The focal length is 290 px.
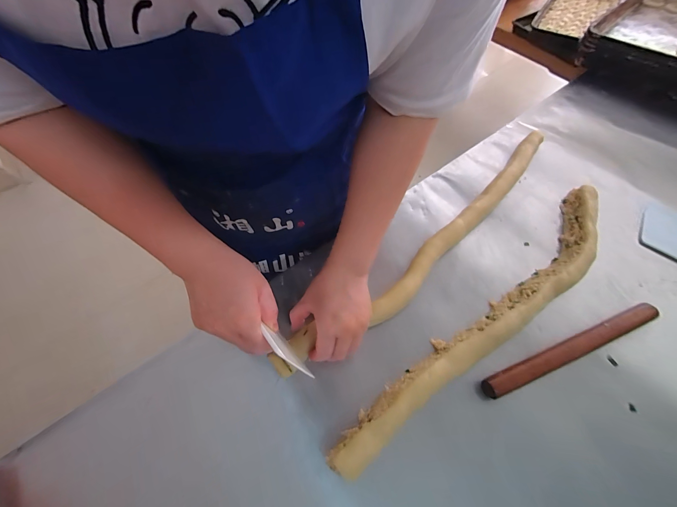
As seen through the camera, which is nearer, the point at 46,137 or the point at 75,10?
the point at 75,10

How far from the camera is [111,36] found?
0.492 ft

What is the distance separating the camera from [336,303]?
34.8cm

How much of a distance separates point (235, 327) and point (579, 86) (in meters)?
0.973

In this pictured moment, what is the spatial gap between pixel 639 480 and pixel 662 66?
0.855m

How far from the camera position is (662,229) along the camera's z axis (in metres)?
0.562

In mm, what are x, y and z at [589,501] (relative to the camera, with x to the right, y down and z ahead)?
(420, 416, 478)

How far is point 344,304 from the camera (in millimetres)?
351

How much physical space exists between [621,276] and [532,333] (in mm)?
197

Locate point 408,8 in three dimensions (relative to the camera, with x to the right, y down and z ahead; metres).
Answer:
(0.043, -0.153, 0.179)

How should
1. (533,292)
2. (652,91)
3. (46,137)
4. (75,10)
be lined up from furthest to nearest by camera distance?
(652,91), (533,292), (46,137), (75,10)

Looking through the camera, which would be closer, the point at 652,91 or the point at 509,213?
the point at 509,213

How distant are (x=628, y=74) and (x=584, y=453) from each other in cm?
85.5

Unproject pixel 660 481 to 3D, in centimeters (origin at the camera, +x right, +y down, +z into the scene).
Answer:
(47.2, 33.4, 41.9)

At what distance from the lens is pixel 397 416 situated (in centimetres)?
33.5

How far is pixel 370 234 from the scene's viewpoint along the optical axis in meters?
0.354

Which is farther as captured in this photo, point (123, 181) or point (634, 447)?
point (634, 447)

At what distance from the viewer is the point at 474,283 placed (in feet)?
1.524

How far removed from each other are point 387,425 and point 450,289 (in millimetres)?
229

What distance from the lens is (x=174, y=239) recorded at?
28.8 centimetres

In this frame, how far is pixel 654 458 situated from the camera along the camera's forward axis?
42.4cm

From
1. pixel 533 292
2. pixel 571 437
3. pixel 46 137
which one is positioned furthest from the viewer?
pixel 571 437

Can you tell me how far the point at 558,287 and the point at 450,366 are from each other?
0.221m
